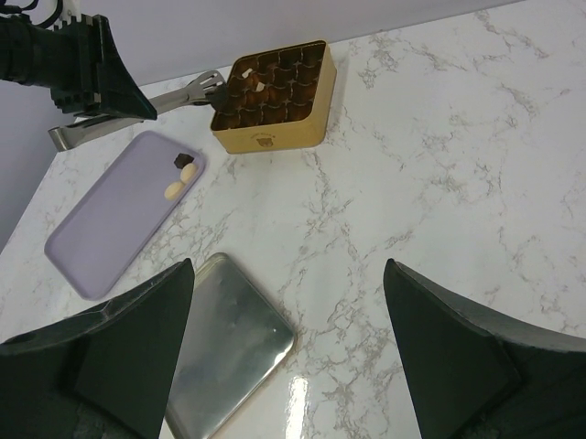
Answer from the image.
Is the point at x=279, y=20 located more distant from the camera compared to the point at x=347, y=417? -> Yes
is the point at x=192, y=171 more distant from the lens than the point at x=539, y=154 -> Yes
Tell me the distance from the viewpoint to the point at x=278, y=77. (Unit: cm) Leave out the unit. -> 59.1
